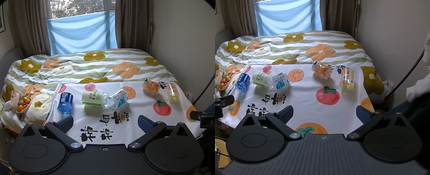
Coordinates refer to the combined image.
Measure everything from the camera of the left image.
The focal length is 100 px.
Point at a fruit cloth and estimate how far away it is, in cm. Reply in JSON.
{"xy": [134, 128], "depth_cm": 35.2}
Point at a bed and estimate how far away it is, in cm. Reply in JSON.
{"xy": [80, 64], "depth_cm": 106.0}
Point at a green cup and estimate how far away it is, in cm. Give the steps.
Position in the image: (93, 99)
Opposite edges: (81, 96), (106, 100)
Apparent size = sqrt((106 - 81)**2 + (100 - 96)**2) = 25 px
Real size ~ 10.2 cm
Depth = focal length * real size / apparent size = 100 * 10.2 / 25 = 40.8 cm
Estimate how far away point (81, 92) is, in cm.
50.2
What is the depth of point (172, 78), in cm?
74.9
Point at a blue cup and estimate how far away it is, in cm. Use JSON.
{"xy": [65, 103], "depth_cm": 37.8}
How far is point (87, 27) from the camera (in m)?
1.30
